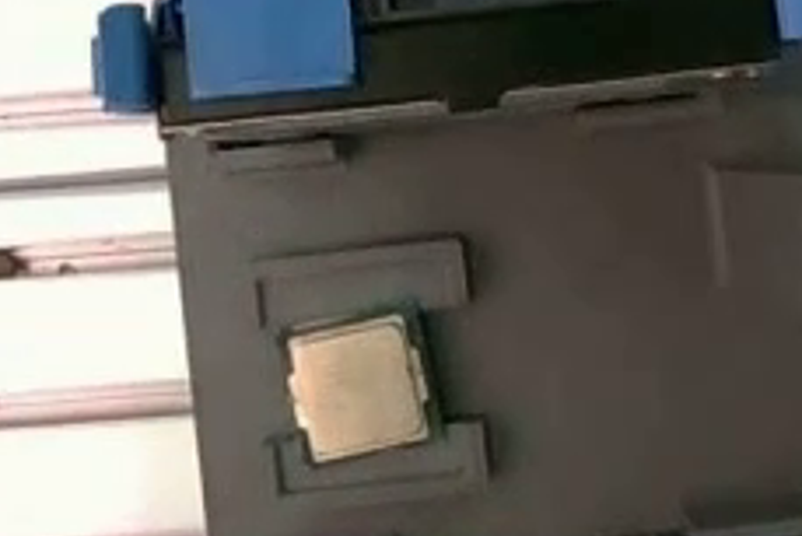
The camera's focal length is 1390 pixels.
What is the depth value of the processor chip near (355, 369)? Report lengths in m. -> Looks like 0.354 meters.
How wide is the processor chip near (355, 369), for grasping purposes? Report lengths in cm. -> 3.5 centimeters, roughly.
